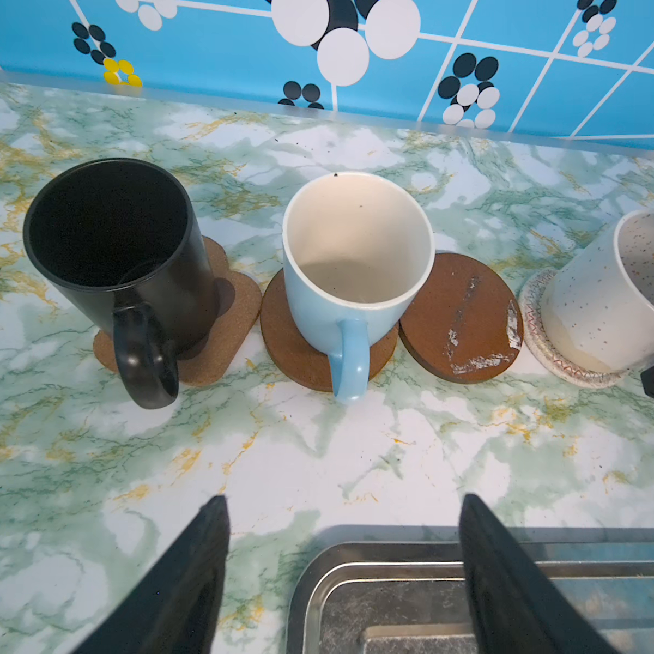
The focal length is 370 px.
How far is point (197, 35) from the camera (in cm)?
37.0
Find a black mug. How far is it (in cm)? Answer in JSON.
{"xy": [120, 255], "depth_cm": 25.0}
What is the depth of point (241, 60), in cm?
39.1
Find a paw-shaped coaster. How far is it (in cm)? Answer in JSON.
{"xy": [231, 316], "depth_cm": 28.3}
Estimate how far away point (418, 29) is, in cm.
37.2
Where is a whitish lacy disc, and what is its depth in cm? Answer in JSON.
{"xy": [543, 339], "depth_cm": 31.1}
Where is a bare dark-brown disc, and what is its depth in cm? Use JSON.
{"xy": [460, 316], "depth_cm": 30.4}
